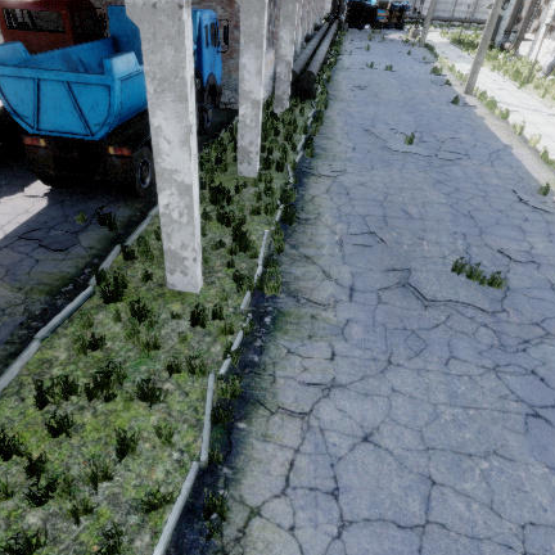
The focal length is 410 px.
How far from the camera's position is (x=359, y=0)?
54896 millimetres

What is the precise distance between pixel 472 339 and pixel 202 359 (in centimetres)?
466

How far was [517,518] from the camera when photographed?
4.65m

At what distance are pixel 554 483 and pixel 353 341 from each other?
321 cm

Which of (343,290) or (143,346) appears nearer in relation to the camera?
(143,346)

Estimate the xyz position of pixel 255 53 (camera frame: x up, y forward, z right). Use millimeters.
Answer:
(5558, 10947, -618)

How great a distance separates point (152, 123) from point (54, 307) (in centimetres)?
357

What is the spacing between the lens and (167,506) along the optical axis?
14.3 ft

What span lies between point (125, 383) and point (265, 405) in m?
2.07

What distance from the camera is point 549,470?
5219 millimetres

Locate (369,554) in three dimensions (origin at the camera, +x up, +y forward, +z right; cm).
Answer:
(-295, 415, 97)

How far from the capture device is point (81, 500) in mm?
4070

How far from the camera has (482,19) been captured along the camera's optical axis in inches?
2581

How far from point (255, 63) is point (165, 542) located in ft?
35.5

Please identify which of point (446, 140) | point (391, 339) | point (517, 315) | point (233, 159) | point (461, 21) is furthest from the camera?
point (461, 21)

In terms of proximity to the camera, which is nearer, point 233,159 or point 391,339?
point 391,339

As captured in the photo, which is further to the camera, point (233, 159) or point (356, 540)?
point (233, 159)

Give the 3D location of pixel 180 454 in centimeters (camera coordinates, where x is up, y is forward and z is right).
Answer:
(-223, 490, -123)

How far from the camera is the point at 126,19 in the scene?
43.3ft

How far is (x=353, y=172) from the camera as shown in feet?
44.6

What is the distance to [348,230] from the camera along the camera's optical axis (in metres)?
10.3

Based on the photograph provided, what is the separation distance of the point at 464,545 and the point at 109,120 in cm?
961

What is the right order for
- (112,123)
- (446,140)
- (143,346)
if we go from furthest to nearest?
1. (446,140)
2. (112,123)
3. (143,346)
